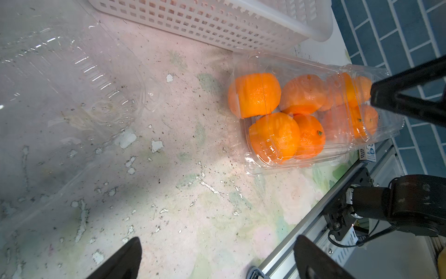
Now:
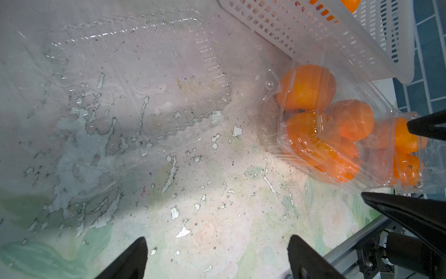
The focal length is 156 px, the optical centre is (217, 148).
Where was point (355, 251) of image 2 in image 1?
[322, 217]
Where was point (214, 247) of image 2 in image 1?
[156, 274]
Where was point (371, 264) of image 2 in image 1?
[338, 225]
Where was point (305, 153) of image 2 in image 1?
moved
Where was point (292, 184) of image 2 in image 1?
[238, 178]
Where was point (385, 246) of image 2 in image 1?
[351, 203]
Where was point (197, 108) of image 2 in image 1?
[96, 138]
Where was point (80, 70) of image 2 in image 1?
out of view
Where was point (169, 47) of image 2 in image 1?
[39, 80]
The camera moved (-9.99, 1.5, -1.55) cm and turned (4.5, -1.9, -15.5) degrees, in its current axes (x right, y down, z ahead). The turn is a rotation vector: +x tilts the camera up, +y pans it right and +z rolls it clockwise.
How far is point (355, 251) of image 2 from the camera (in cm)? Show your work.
Match in image 1: (322, 217)
Lens distortion: small, but non-square pixels can throw off triangulation
Estimated depth ≈ 31.9 cm
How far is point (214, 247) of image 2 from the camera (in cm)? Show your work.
Match in image 1: (156, 274)
Lens distortion: small, but non-square pixels can throw off triangulation
Estimated depth ≈ 19.5 cm
